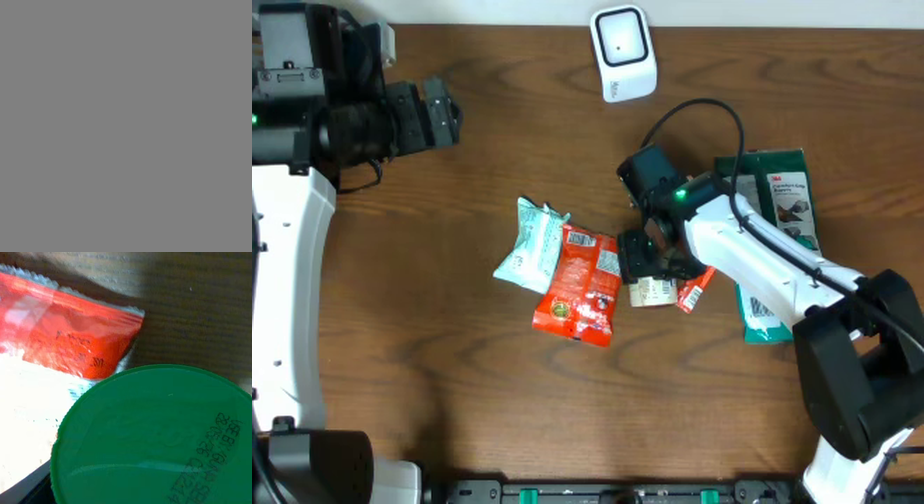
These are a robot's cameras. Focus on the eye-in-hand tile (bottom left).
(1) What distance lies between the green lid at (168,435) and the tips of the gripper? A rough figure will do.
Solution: Approximately 4 centimeters
